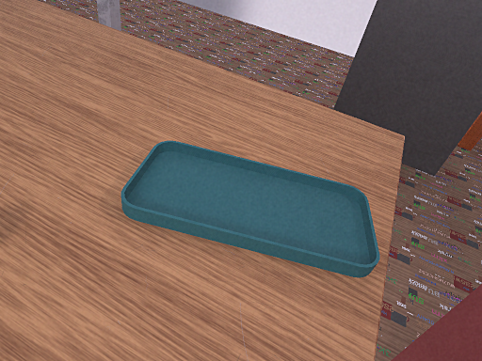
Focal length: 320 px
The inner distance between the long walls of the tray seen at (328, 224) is 14 centimetres.
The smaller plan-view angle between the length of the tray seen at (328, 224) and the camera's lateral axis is 10°.
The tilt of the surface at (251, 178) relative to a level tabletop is 0°.
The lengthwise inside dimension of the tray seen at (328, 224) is 30 centimetres.
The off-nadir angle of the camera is 51°.
